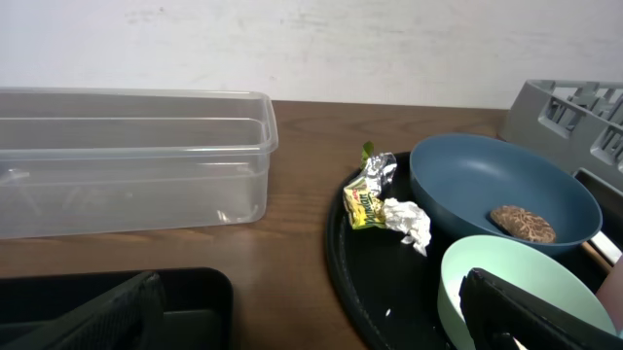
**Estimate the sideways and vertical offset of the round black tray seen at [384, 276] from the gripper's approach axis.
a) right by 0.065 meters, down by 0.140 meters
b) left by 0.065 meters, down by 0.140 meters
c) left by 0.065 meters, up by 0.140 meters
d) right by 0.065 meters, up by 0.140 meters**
a) right by 0.065 meters, down by 0.140 meters

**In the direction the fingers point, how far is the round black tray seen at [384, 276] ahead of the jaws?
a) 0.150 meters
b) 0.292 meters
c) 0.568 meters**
a) 0.150 meters

